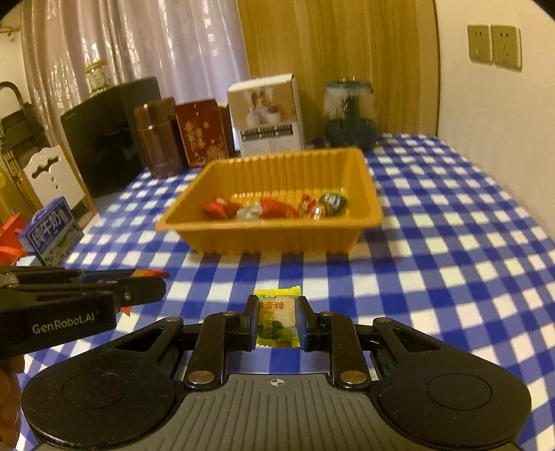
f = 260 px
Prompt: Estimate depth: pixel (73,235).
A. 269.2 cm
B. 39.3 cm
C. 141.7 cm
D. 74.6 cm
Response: D

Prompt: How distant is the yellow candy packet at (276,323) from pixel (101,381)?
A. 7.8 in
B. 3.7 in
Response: B

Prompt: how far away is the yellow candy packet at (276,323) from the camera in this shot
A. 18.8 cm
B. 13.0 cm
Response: B

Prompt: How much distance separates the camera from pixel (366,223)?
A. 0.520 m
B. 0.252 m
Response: B

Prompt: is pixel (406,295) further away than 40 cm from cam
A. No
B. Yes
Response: A

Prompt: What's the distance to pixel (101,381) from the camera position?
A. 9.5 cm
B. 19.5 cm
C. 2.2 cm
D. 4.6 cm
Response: D

